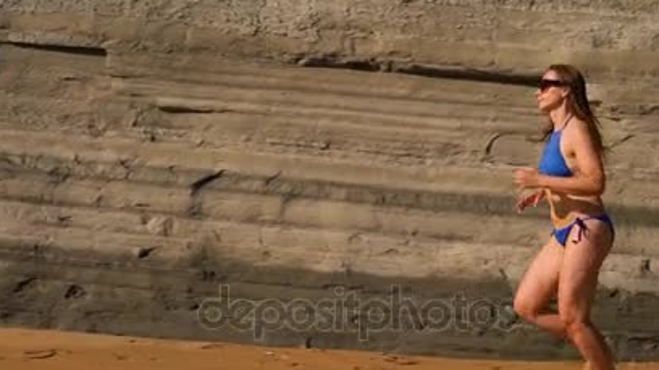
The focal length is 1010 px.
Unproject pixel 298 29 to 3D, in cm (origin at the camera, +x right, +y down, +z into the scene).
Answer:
(-16, -79, 516)

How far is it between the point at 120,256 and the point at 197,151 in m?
0.64

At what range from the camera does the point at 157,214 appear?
4.95 meters

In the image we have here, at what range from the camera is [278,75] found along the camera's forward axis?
512cm

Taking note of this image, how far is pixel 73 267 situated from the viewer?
16.1ft

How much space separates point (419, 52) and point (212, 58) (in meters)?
1.05

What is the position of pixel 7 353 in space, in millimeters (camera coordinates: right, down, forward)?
(-1389, 725, 4370)

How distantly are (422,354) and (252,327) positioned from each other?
2.71 feet

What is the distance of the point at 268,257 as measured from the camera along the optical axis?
4.89 metres

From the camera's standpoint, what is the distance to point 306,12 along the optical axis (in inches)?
204

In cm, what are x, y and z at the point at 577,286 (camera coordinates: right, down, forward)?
(89, 37, 360)

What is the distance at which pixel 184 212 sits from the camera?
4.96 m

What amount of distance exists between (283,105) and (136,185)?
827 millimetres

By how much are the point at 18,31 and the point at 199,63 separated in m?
0.95

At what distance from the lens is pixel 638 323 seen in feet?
15.7

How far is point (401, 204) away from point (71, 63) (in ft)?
5.98

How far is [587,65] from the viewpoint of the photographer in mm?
5109

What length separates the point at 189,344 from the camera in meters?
4.73
